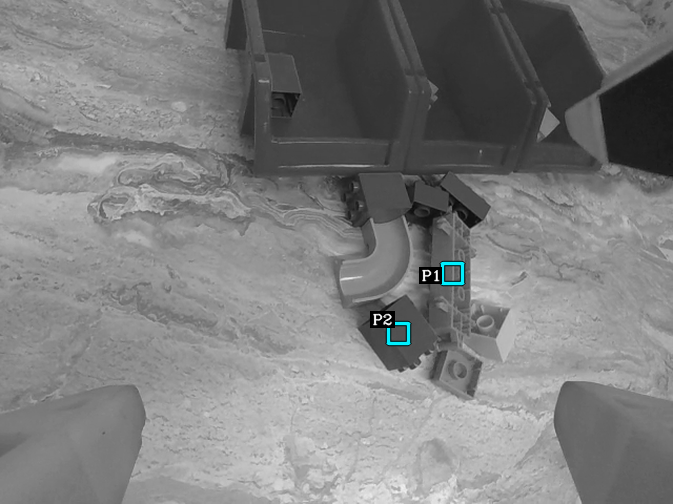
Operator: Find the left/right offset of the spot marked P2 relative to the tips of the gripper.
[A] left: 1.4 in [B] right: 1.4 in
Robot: B
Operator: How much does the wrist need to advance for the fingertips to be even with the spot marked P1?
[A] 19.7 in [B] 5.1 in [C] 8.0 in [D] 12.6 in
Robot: C
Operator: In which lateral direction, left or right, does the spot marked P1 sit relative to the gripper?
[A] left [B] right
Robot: B
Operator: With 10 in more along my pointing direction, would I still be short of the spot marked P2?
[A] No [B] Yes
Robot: A
